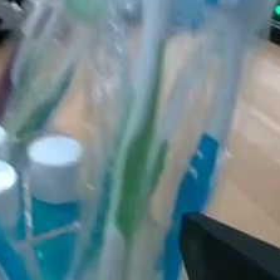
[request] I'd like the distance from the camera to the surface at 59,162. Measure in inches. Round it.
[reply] Roughly 6 in.
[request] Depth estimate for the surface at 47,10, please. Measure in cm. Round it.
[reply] Roughly 17 cm.
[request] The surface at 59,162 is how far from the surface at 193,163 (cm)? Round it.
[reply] Roughly 5 cm.
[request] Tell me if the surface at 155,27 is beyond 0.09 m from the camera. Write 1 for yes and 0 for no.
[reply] 1
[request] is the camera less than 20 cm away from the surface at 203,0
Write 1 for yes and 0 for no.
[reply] 1
